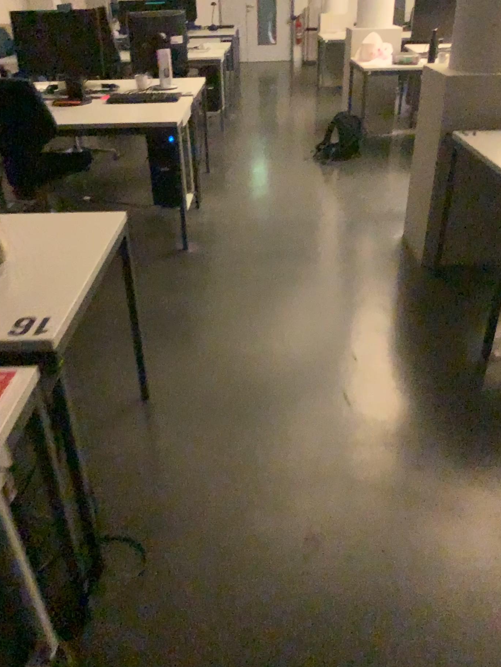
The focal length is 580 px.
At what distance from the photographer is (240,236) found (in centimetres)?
364

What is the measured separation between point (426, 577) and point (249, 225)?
2.67 m

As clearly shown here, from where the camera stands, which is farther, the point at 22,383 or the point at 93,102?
the point at 93,102

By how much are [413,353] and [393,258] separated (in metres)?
1.01

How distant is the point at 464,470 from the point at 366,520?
0.39m

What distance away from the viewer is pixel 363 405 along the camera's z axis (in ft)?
7.13

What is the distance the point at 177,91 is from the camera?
372cm

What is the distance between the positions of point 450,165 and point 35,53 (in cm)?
251

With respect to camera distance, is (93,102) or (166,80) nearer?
(93,102)

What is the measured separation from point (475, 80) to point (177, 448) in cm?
218

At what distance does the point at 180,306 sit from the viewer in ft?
9.33

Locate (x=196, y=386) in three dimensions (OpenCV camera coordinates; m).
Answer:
(-0.21, 0.21, 2.28)

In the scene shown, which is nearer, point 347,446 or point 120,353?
point 347,446

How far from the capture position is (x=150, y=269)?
3.26 metres

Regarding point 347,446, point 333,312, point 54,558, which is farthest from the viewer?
point 333,312

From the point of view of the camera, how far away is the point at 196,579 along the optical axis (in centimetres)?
154

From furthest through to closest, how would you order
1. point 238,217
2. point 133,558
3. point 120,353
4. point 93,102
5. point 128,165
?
point 128,165 > point 238,217 > point 93,102 > point 120,353 > point 133,558

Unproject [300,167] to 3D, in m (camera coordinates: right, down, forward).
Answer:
(0.42, -1.39, 4.87)

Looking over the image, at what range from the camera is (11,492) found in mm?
1083

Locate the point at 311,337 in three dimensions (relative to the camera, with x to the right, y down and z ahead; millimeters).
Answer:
(271, 16, 2585)

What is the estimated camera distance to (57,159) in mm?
3416

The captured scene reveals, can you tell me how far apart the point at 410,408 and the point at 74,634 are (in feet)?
4.35

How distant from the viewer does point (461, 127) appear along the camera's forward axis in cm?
284
